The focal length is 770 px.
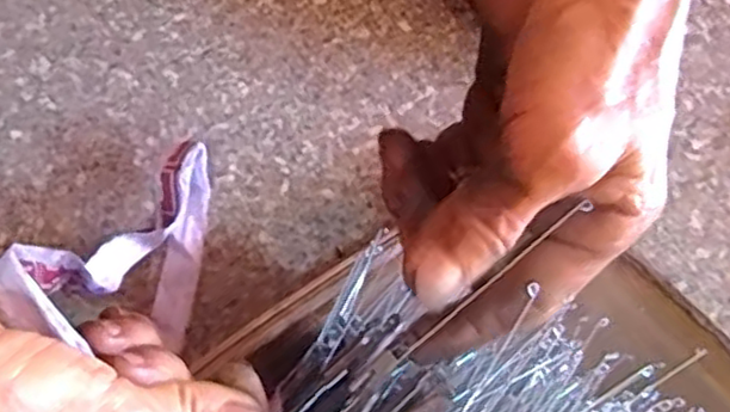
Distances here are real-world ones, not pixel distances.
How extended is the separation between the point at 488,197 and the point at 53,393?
0.413 feet

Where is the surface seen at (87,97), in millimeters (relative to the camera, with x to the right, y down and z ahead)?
(-153, -60, 421)

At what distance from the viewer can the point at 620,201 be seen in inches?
8.89

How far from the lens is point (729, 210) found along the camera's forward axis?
1.394 feet

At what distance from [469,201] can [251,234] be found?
0.215m

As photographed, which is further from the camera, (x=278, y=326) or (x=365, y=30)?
(x=365, y=30)

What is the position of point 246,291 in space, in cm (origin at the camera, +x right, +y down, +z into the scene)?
(-6.2, 4.5, 40.6)

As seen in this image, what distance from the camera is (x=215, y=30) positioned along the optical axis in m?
0.431

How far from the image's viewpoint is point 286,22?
0.434 meters

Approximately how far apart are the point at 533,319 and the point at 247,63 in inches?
9.69

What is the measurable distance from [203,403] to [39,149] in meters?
0.231

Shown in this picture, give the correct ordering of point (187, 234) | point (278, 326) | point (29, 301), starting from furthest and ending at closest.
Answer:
1. point (187, 234)
2. point (278, 326)
3. point (29, 301)

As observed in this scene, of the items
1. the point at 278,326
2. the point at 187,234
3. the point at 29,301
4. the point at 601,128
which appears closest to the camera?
the point at 601,128

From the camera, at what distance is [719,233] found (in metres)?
0.423

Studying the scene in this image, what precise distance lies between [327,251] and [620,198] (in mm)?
210

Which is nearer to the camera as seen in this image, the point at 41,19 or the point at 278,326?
the point at 278,326

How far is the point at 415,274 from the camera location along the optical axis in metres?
0.223

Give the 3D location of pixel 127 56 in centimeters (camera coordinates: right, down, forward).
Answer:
(-13.3, -8.3, 42.7)

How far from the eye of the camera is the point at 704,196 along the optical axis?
0.426m

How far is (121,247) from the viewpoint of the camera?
15.09 inches

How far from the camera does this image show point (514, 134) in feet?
0.682

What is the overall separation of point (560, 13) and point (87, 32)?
1.010 feet
